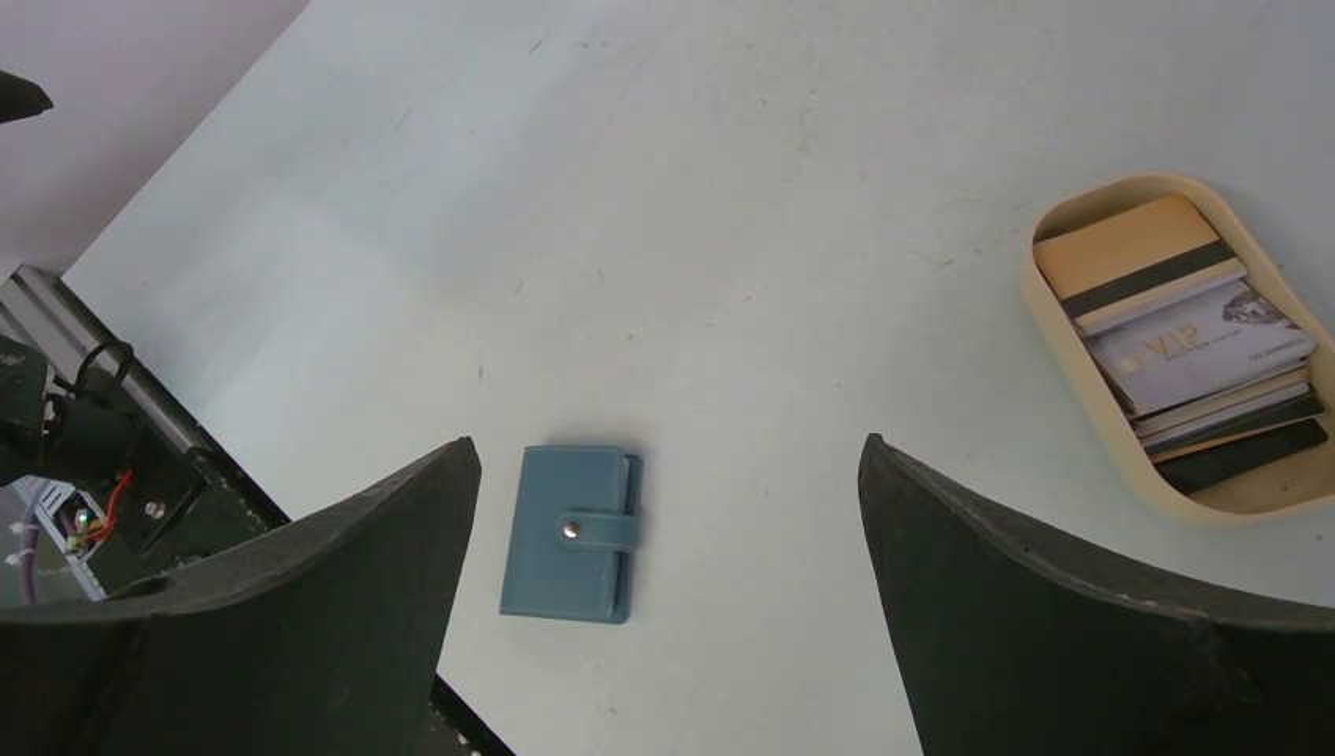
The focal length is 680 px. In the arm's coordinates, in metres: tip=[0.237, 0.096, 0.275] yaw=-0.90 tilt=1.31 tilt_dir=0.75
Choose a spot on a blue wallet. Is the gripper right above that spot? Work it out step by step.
Blue wallet: pixel (576, 528)
Going straight down, the gripper lands at: (793, 586)
Offset right in the picture ≈ -0.124 m
Offset up in the picture ≈ 0.034 m
Picture right, in the arm's axes = (cos(yaw), sin(yaw)) = (cos(-0.90), sin(-0.90)) = (0.622, -0.783)
Picture up, in the arm's axes = (-sin(yaw), cos(yaw)) = (0.783, 0.622)
Move = offset right × picture right + offset up × picture up = -0.124 × (0.622, -0.783) + 0.034 × (0.783, 0.622) = (-0.051, 0.118) m
Goal = tip + move = (0.237, 0.096) + (-0.051, 0.118) = (0.186, 0.214) m
Length of the move = √((-0.051)² + 0.118²) = 0.129 m
Lined up (within 0.02 m)? 0.129 ≥ 0.02, so no
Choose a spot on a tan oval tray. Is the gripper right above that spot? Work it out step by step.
Tan oval tray: pixel (1286, 487)
Going straight down, the gripper lands at: (793, 586)
Offset right in the picture ≈ 0.246 m
Offset up in the picture ≈ 0.037 m
Picture right, in the arm's axes = (cos(yaw), sin(yaw)) = (cos(-0.90), sin(-0.90)) = (0.622, -0.783)
Picture up, in the arm's axes = (-sin(yaw), cos(yaw)) = (0.783, 0.622)
Move = offset right × picture right + offset up × picture up = 0.246 × (0.622, -0.783) + 0.037 × (0.783, 0.622) = (0.182, -0.170) m
Goal = tip + move = (0.237, 0.096) + (0.182, -0.170) = (0.419, -0.074) m
Length of the move = √(0.182² + (-0.170)²) = 0.249 m
Lined up (within 0.02 m)? 0.249 ≥ 0.02, so no
